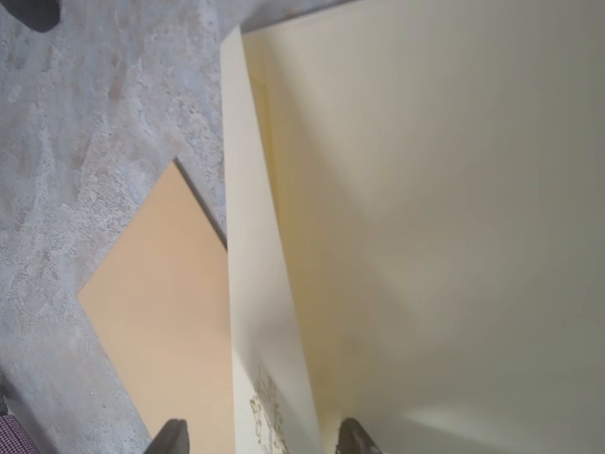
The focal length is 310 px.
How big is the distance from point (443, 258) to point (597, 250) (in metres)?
0.027

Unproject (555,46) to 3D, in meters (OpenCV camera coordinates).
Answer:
(0.048, -0.032, 0.072)

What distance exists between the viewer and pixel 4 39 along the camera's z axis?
0.156 meters

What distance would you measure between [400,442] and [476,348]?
0.125 feet

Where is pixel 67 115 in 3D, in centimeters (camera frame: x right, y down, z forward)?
(-11.6, -5.1, 14.3)

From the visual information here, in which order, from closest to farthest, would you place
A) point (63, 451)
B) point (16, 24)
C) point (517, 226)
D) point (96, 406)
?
point (517, 226) → point (16, 24) → point (96, 406) → point (63, 451)

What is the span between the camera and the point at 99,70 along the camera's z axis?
12.9 cm

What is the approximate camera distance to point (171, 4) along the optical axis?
0.109 m

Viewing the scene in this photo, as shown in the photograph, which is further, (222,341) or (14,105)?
(14,105)

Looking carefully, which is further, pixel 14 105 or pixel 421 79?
pixel 14 105

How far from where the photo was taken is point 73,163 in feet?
0.484

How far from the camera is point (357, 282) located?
0.096 m

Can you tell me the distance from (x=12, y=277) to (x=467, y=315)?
28.1cm

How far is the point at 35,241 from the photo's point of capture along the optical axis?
0.179 metres

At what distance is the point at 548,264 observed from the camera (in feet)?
0.253

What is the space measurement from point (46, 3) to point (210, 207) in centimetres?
11.0

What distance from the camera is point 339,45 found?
88 mm

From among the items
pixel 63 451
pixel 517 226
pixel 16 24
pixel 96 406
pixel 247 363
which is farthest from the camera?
pixel 63 451

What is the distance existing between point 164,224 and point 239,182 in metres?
0.045

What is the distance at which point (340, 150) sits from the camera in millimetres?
91

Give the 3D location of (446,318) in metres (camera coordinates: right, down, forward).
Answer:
(0.037, 0.023, 0.088)

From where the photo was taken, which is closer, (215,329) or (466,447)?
(466,447)

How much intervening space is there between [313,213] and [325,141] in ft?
0.065
